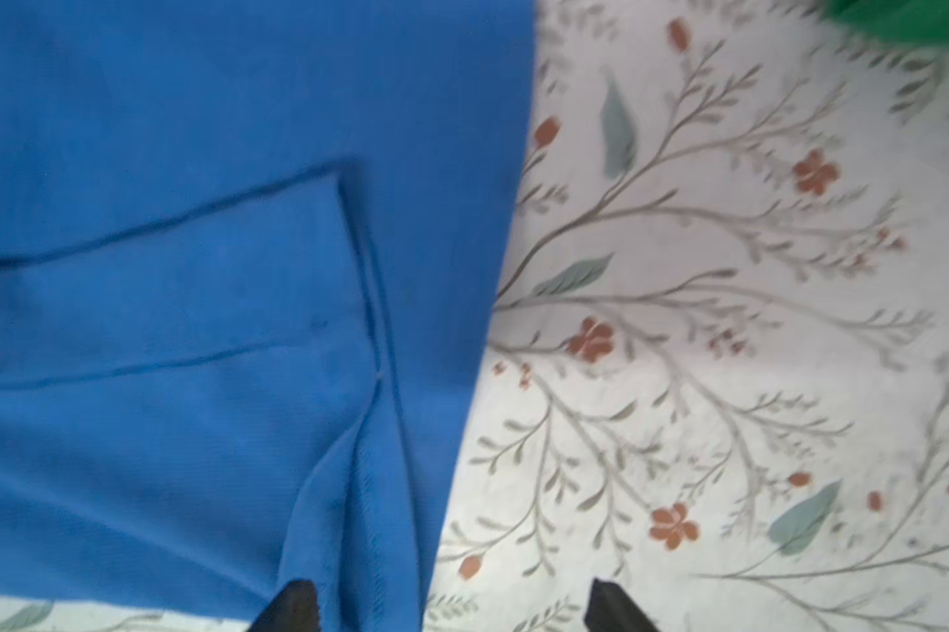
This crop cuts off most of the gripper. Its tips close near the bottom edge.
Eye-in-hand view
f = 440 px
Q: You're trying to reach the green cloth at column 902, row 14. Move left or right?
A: right
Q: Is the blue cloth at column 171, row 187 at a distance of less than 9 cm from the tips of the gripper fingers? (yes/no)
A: no
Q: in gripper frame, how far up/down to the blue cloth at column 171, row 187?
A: up: 6.9 cm
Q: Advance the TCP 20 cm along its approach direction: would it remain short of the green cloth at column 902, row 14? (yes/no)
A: no
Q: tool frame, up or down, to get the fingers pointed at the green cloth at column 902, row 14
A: up
